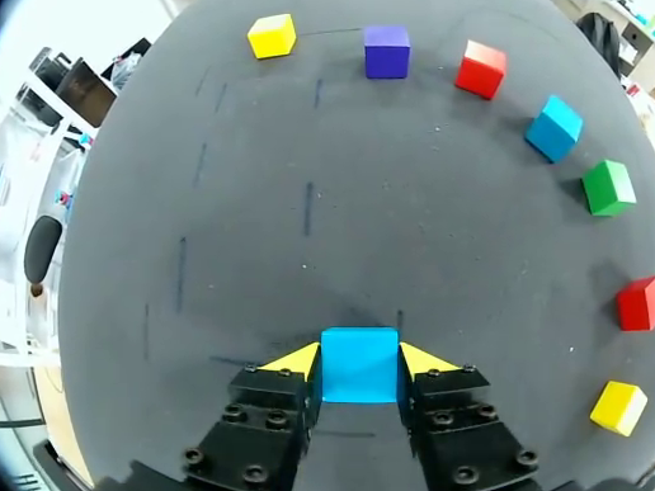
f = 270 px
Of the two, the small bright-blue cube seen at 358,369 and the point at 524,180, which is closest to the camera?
The small bright-blue cube seen at 358,369.
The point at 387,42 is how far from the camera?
5.3 inches.
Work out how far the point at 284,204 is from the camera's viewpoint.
5.9 inches.
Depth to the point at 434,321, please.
4.8 inches.
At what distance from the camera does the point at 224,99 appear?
7.3 inches.
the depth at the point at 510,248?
4.8 inches.
